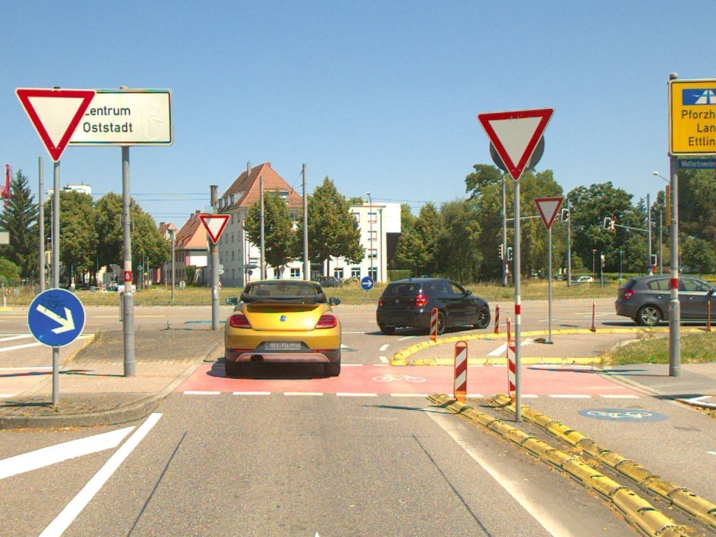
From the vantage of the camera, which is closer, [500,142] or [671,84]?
[500,142]

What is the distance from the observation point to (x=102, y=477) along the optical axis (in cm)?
687

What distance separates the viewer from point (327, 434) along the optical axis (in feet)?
29.4

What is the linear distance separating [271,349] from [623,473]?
686 centimetres

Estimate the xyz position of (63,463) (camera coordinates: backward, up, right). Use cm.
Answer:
(-738, -151, -239)

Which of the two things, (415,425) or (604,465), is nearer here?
(604,465)

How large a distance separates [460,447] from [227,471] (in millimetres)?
2307

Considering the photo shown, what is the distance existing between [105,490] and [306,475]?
5.08 feet

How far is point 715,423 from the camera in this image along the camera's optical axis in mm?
10080

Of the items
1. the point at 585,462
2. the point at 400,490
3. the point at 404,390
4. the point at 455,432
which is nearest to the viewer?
the point at 400,490

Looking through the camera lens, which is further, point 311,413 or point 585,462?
point 311,413

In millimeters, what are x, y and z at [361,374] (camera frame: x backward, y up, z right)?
(-14469, -1593, 43)

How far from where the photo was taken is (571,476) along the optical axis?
7.31 metres

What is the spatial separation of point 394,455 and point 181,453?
1.84 m

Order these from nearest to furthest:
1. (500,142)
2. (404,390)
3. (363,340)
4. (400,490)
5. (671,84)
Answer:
(400,490)
(500,142)
(404,390)
(671,84)
(363,340)

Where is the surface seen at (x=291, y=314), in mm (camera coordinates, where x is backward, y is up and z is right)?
(-13543, -643, -987)

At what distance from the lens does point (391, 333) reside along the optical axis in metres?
24.8

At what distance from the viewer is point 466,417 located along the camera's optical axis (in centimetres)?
1040

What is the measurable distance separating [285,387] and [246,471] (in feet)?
17.7

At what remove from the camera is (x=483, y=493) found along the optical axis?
662 cm

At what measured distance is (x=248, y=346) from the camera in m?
13.3

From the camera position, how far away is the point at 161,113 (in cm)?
1387

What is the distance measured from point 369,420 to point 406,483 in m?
3.01
